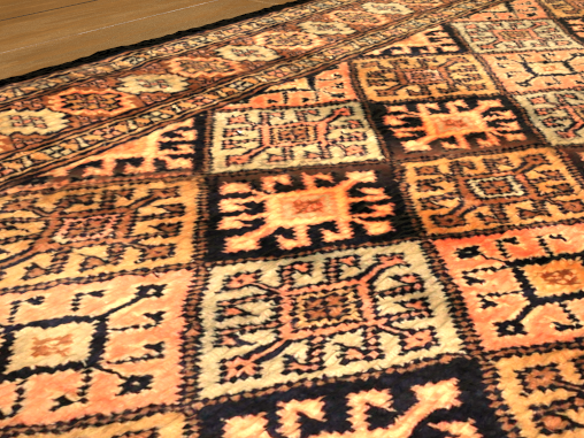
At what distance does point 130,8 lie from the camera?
6.16 meters

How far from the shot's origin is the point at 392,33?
18.6 ft

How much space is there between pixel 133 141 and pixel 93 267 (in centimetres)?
108

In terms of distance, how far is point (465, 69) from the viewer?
504 centimetres

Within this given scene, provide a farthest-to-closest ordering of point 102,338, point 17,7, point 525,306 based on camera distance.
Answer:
1. point 17,7
2. point 525,306
3. point 102,338

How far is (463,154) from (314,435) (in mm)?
1929

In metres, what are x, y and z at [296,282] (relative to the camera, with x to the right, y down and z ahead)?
(0.01, 0.18, 2.88)

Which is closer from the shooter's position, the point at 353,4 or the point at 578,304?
the point at 578,304

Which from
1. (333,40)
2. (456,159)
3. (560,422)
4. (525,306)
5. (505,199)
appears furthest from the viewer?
(333,40)

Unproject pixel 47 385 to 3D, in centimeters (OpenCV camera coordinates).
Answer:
(-57, 39, 238)

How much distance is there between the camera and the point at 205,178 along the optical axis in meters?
3.58

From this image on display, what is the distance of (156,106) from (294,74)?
0.82m

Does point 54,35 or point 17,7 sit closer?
point 54,35

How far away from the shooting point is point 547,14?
6.28m

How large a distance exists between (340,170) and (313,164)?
0.11m

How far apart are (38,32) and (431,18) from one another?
2.27 meters

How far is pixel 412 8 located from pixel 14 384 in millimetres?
4493

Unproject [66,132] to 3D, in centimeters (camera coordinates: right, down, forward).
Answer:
(-88, -34, 397)

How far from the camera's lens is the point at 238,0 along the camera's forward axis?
6457 mm

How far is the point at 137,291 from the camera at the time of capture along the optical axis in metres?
2.81

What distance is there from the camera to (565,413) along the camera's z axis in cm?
233

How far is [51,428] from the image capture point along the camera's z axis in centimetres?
223

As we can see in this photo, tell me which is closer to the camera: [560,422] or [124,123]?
[560,422]
